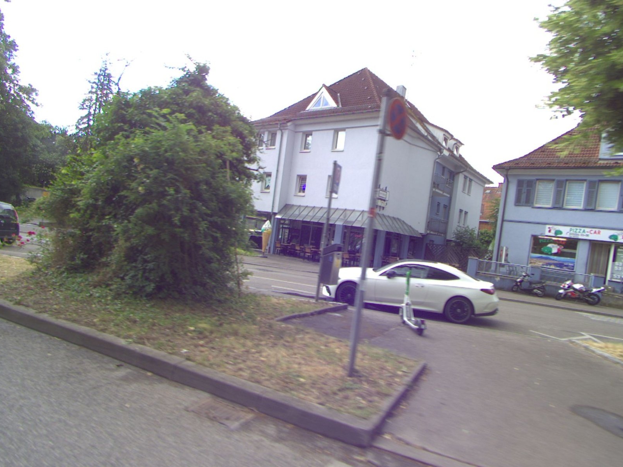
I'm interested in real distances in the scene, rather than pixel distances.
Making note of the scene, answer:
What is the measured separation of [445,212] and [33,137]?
4075 centimetres

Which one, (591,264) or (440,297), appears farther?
(591,264)

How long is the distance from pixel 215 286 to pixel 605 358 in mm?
7365

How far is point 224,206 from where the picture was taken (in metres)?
6.48

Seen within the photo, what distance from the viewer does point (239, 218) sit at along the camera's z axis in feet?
23.8

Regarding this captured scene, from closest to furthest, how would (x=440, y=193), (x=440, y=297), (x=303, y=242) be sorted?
(x=440, y=297), (x=440, y=193), (x=303, y=242)

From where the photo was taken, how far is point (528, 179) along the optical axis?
23.4 metres

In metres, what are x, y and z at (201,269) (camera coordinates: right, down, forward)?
(-1.65, 0.51, 5.83)

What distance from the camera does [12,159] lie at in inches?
1589

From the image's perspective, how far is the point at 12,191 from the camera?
40.1m

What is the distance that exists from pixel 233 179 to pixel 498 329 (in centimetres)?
740

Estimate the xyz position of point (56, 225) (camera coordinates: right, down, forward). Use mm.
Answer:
(-4620, -144, 7218)

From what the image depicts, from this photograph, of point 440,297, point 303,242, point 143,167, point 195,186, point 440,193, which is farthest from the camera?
point 303,242

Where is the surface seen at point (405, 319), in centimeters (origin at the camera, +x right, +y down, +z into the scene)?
(182, 159, 729)

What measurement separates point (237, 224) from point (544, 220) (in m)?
22.3

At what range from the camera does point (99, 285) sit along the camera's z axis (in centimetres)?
637

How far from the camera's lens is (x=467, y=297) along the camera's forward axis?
9.60 meters

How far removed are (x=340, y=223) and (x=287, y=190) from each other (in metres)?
5.13

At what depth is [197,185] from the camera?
6084 millimetres

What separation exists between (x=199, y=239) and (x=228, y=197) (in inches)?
30.6

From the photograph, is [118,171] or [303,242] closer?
[118,171]

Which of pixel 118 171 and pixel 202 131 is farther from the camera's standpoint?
pixel 202 131

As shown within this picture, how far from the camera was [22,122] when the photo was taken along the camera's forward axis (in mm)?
39710
